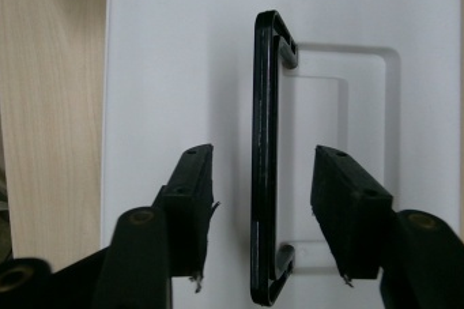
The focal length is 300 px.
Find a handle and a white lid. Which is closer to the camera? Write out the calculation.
Handle: pixel (264, 151), depth ≈ 8.6 cm
White lid: pixel (163, 70), depth ≈ 13.9 cm
Compare the depths: 8.6 < 13.9
Answer: handle
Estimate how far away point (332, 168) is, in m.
0.086
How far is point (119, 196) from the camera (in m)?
0.129
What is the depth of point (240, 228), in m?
0.134
